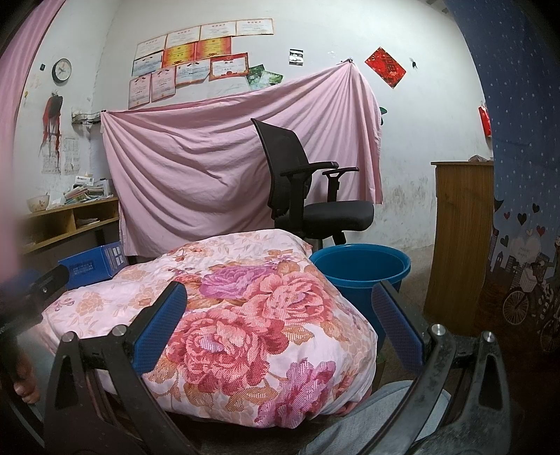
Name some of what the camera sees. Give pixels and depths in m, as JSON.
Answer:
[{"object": "wooden cabinet", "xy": [459, 238], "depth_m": 0.615}, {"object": "blue box", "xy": [93, 266], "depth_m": 0.340}, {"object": "blue plastic basin", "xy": [361, 268], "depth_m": 0.613}, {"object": "pillow", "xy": [245, 315], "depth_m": 0.256}]

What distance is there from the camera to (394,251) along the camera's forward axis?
21.34 inches

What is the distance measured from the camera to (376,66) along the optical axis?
4.195 ft

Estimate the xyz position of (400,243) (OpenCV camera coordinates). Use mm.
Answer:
(1034, 170, 1565)

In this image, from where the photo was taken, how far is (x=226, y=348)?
0.642 ft

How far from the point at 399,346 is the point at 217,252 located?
50.9 centimetres

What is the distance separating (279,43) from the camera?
1.187 metres

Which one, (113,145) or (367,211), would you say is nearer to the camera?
(367,211)

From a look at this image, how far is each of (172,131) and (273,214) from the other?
2.806 feet

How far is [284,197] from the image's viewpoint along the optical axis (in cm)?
104.5

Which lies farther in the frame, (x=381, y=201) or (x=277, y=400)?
(x=381, y=201)

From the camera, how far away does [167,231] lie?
1260 mm

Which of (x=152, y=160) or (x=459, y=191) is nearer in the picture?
(x=459, y=191)

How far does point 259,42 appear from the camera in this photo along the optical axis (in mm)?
1170

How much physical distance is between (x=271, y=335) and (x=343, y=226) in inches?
25.91

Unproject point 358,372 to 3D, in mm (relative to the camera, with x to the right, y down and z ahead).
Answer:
(97, 175, 194)

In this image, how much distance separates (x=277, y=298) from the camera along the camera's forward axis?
0.292 metres

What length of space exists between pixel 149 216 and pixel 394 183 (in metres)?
1.774
